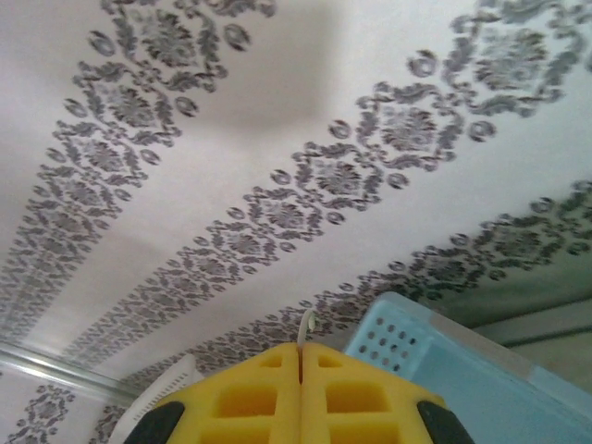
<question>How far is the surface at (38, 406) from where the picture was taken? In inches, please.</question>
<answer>27.1 in</answer>
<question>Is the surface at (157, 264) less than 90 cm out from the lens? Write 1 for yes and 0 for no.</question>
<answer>1</answer>
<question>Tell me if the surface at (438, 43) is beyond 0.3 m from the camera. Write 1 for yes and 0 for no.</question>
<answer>0</answer>
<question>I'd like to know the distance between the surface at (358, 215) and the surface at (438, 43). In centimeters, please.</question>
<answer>13.1 cm</answer>
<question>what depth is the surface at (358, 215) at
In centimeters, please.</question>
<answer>27.7 cm</answer>
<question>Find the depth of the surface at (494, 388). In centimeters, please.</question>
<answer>28.8 cm</answer>
